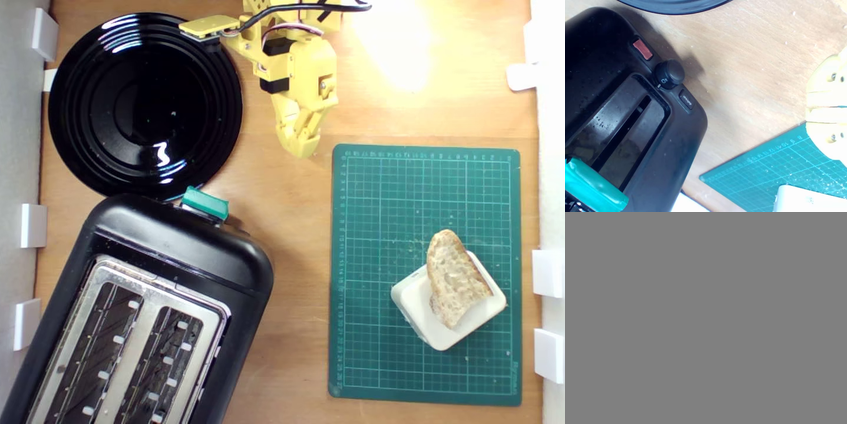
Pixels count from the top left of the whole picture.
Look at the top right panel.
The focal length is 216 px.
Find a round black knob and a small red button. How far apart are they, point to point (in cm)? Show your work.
Round black knob: at (670, 73), depth: about 27.6 cm
Small red button: at (643, 49), depth: about 27.9 cm
Gap in the image plane: about 4.6 cm
Depth gap = 27.9 - 27.6 = 0.3 cm
Total distance = sqrt(gap in the image plane^2 + depth gap^2) = sqrt(4.6^2 + 0.3^2) = 4.6 cm
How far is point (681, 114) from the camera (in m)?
0.300
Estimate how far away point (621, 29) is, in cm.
27.2
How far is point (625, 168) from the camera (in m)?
0.216
